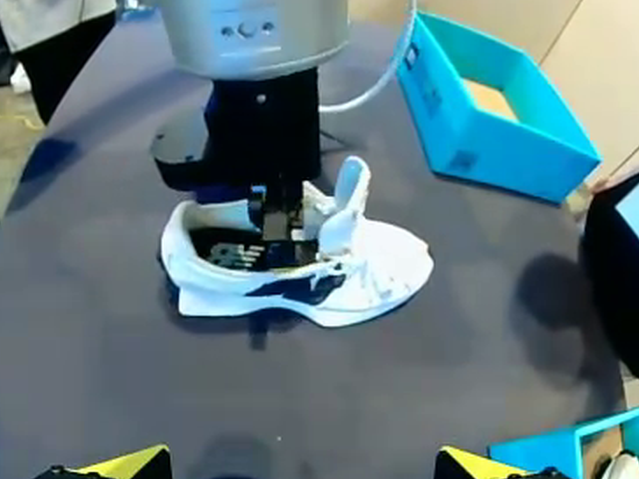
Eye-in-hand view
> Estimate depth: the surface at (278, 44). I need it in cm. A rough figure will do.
15
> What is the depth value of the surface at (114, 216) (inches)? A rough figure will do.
17
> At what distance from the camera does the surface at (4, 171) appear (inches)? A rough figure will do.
52
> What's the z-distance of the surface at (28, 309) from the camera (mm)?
332
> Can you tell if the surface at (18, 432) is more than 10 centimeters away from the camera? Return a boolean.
True
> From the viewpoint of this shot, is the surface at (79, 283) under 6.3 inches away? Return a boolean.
False
